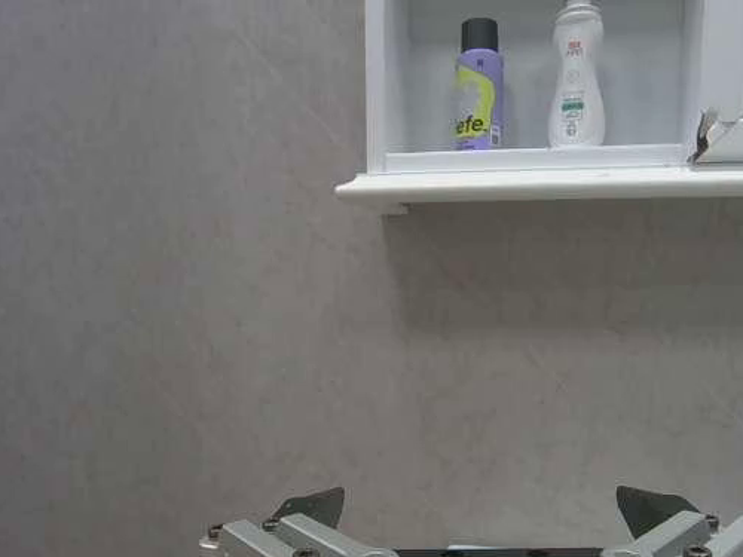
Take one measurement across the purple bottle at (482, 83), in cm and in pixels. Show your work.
Physical size ≈ 4.2 cm
Edge pixels: (456, 83), (502, 84)
Size in the image = √((502 − 456)² + (84 − 83)²) = 46 px
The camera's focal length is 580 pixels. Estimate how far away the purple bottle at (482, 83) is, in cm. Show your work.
Depth = focal length × physical size / size in the image = 580 × 4.2 / 46 = 53.0 cm
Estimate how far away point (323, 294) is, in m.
0.644
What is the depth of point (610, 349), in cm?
59.5
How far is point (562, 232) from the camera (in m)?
0.587
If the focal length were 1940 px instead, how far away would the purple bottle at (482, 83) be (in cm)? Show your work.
Depth = focal length × physical size / size in the image = 1940 × 4.2 / 46 = 177.1 cm
